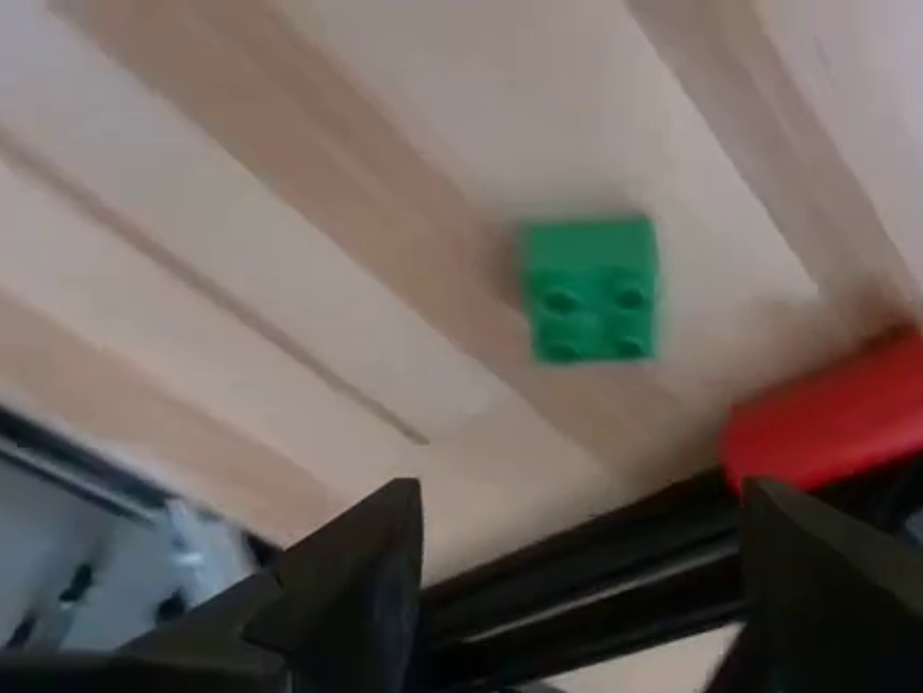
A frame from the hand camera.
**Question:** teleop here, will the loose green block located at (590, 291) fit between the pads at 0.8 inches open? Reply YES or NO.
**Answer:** NO

